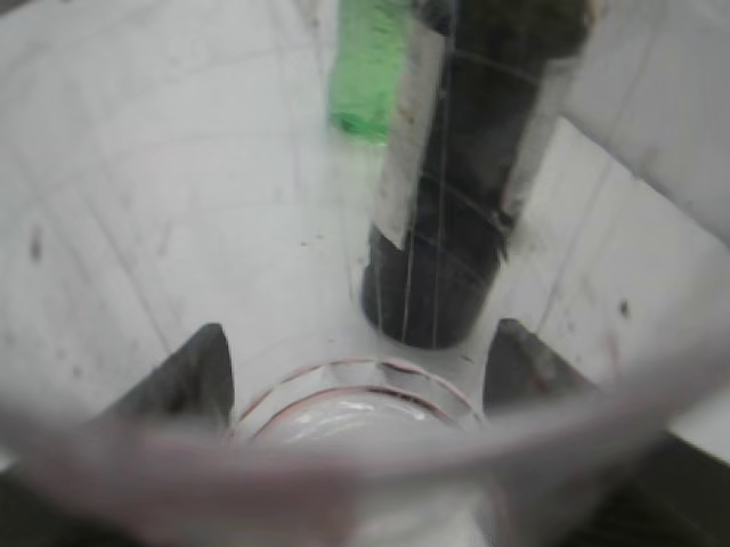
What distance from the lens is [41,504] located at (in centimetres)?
6.2

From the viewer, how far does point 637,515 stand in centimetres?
6.4

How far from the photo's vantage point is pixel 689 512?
5.9 cm

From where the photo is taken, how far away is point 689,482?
2.60 inches

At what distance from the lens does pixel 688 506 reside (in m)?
0.06

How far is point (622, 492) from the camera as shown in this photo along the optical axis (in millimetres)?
69
